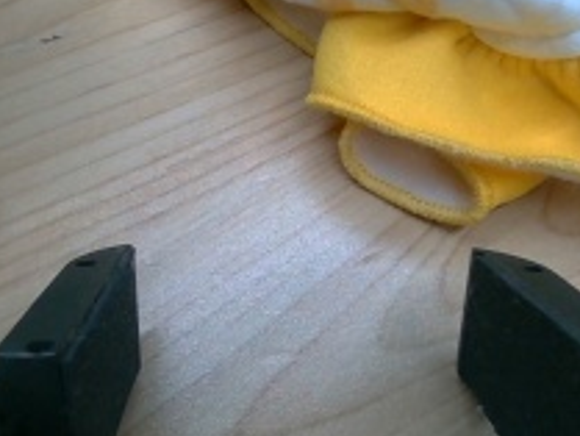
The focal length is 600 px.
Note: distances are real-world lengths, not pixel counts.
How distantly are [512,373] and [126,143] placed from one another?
3.57 inches

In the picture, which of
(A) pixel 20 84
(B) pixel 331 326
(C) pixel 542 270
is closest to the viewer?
(C) pixel 542 270

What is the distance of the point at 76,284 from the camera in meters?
0.078

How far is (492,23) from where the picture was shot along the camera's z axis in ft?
0.389

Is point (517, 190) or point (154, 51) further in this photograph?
point (154, 51)

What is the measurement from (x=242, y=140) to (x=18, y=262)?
2.12 inches

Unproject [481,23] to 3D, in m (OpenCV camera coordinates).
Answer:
(0.036, -0.037, 0.119)

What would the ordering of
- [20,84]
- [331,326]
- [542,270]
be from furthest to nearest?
[20,84] > [331,326] > [542,270]

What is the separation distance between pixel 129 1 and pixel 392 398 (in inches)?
4.69

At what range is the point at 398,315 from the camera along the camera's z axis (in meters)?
0.114

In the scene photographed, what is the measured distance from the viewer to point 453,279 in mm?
119

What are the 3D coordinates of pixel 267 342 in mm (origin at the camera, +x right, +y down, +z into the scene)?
(-4, 23, 109)

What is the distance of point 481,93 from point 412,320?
0.156ft

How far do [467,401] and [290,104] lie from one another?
0.246 feet

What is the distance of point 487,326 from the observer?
0.288 ft

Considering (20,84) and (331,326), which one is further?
(20,84)

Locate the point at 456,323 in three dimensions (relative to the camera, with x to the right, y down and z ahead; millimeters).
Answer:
(31, 20, 114)

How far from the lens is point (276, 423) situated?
3.96 inches

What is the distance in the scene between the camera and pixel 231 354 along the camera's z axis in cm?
10.7

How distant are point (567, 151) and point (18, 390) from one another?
0.348 ft

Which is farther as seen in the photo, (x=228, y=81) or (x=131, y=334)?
(x=228, y=81)

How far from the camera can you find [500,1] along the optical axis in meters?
0.115

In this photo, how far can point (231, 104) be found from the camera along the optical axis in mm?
140
